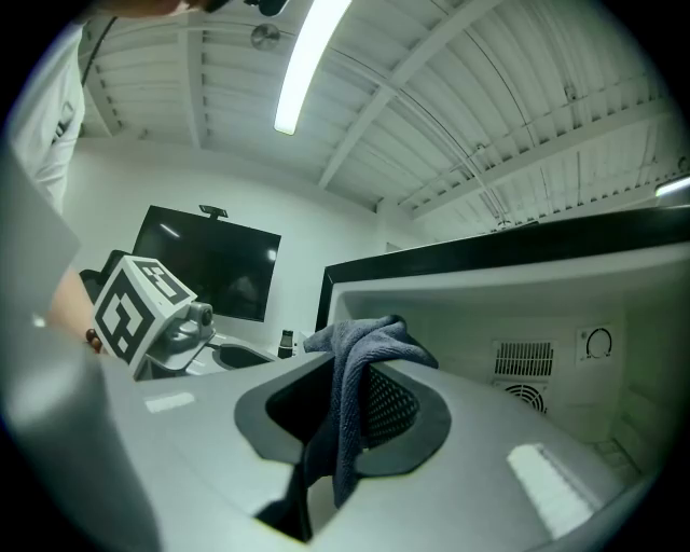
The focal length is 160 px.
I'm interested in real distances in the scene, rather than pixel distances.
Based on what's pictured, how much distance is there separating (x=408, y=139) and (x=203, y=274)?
226.0 centimetres

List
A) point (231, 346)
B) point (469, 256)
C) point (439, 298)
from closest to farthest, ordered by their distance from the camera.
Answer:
point (469, 256)
point (439, 298)
point (231, 346)

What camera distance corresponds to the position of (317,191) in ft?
6.523

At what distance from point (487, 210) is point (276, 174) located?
3.175 metres

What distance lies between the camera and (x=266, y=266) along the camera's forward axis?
1.195m

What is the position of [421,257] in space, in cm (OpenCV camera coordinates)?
(4.7, -1.0, 10.2)

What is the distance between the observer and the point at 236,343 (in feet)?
0.511

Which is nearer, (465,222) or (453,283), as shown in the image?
(453,283)

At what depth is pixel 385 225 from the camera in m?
2.218

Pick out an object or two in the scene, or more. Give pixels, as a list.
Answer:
- white inner wall (539, 314)
- cloth (361, 357)

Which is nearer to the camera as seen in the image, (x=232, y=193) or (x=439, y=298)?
(x=439, y=298)

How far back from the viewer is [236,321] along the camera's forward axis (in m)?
1.294

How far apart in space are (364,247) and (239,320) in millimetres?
1688

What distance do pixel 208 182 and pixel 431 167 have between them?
2606mm

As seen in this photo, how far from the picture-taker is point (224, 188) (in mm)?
1413

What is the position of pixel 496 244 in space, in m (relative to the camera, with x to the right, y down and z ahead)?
(0.077, -0.015, 0.068)

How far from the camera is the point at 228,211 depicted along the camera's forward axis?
140.7cm

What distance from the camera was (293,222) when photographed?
1.754m
